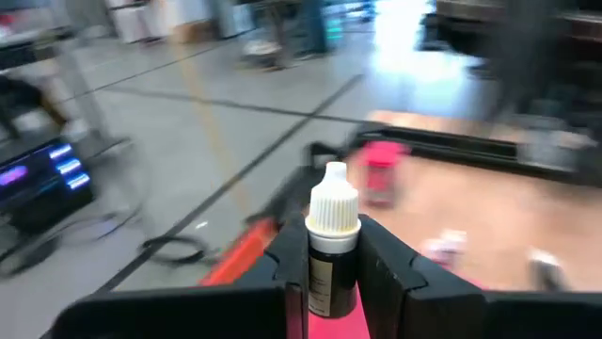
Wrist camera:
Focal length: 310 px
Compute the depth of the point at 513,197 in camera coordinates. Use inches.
around 17.3 in
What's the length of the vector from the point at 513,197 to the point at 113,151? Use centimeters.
around 288.9 cm
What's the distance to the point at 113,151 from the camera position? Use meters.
around 2.578 m
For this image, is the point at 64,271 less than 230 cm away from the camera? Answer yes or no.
yes
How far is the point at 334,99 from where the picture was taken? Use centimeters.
around 301.2 cm
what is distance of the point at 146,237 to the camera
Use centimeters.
around 164.8 cm
